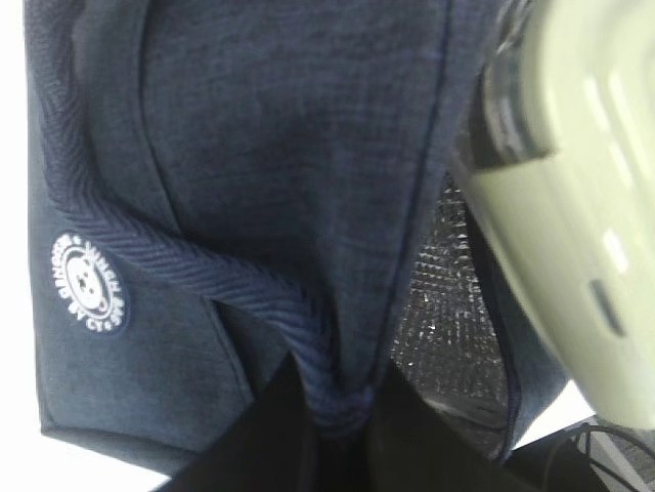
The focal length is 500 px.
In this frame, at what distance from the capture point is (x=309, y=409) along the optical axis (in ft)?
0.271

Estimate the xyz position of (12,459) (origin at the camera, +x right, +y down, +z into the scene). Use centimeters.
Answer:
(-16.2, 11.9, 26.1)

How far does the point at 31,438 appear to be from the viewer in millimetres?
264

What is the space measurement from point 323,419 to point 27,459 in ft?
0.839

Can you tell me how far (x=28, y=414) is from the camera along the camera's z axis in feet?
0.862

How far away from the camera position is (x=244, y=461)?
0.068 metres

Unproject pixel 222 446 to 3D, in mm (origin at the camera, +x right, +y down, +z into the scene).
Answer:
(-15, 31, 73)

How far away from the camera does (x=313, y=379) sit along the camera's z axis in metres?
0.091

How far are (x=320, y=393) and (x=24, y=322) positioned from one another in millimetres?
232

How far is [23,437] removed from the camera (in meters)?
0.262

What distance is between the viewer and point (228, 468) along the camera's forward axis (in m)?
0.066

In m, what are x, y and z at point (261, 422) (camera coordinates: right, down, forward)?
(-0.010, 0.030, 0.079)

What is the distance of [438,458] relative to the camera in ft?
0.224

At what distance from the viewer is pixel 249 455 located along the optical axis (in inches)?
2.74
